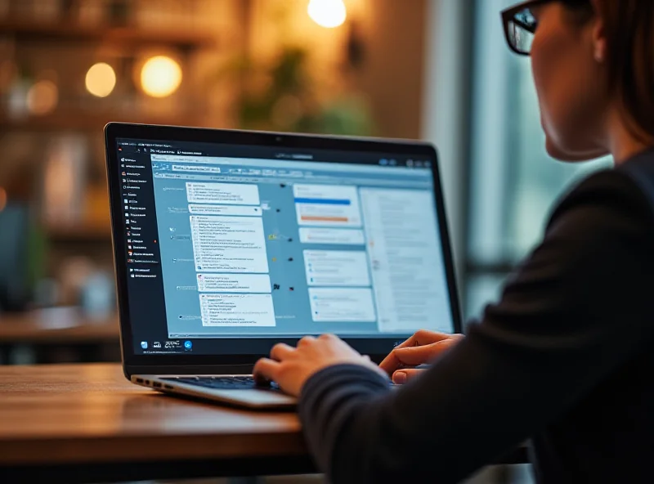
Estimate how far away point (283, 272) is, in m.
1.223
